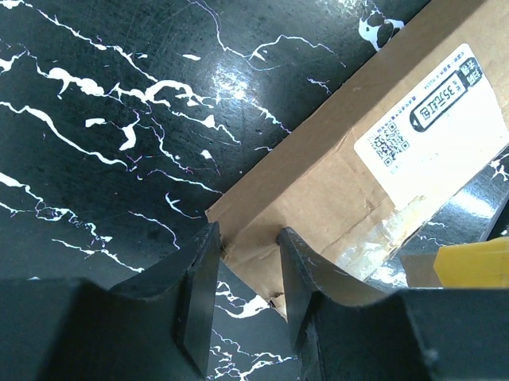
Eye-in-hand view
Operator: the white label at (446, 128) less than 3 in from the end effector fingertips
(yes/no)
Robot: No.
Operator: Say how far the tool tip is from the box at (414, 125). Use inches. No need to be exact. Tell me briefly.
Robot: The fingertips are 4 in from the box at (414, 125).
